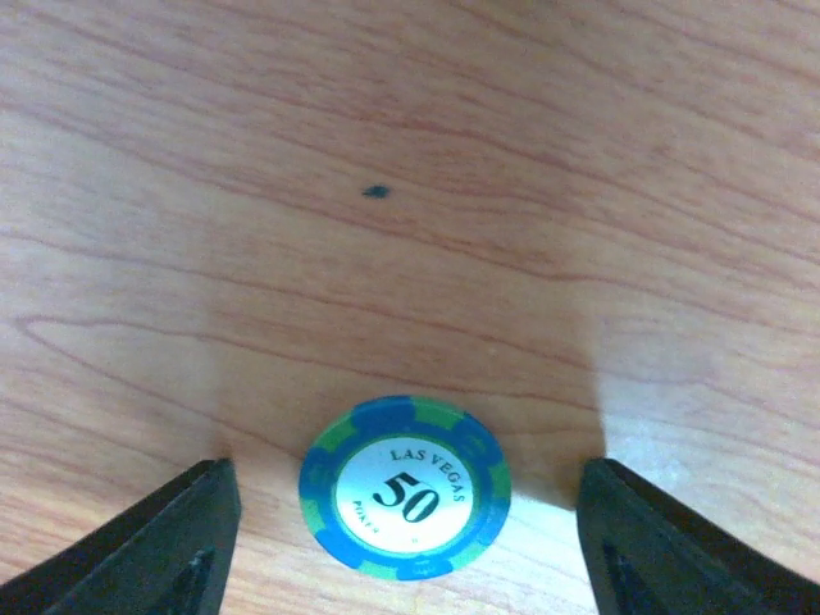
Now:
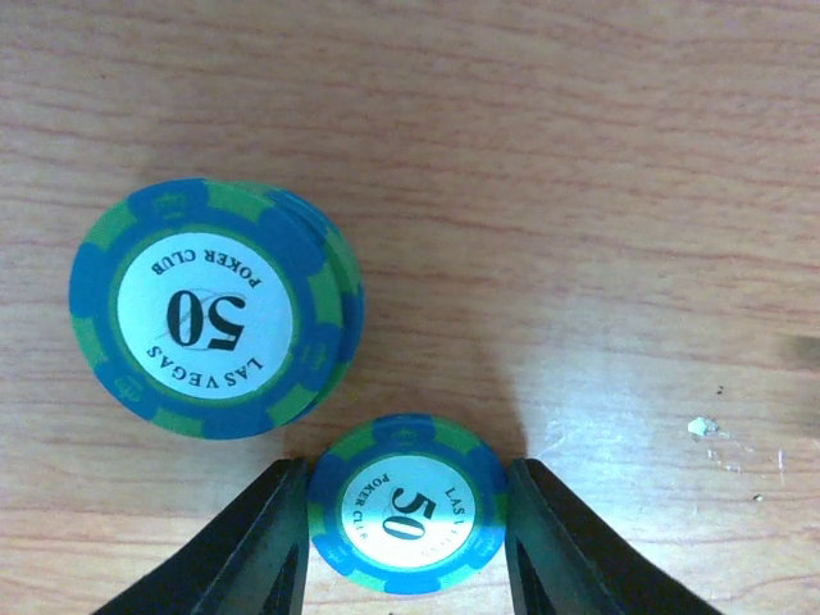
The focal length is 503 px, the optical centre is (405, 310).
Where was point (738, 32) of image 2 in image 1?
out of view
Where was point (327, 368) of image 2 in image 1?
moved
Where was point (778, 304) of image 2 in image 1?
out of view
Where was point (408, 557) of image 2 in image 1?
moved
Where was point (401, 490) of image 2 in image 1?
moved
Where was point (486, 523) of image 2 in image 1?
moved
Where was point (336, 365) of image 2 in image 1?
moved
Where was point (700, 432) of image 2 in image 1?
out of view
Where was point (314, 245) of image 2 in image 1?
moved
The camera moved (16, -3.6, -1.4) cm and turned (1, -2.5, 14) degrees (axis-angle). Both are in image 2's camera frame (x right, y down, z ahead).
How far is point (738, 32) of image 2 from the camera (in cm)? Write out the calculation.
Match in image 1: out of view, so can't triangulate
Estimated depth ≈ 7.5 cm
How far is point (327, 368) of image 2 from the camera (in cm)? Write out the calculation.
Match in image 1: it moved, so can't triangulate
Estimated depth ≈ 7.5 cm
